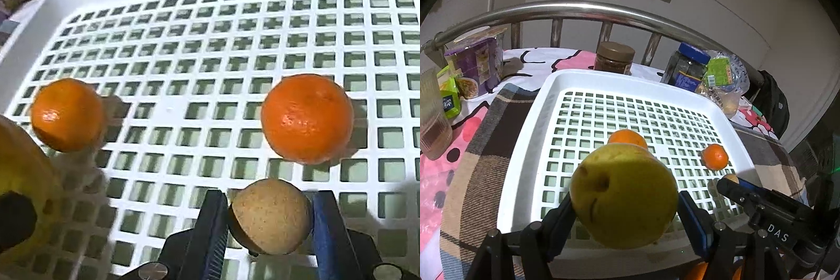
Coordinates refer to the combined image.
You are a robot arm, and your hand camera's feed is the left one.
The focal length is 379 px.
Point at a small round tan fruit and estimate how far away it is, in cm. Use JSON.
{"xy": [270, 215], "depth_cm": 11.1}
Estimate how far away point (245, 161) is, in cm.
16.6
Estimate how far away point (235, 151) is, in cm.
17.1
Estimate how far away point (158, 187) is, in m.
0.17
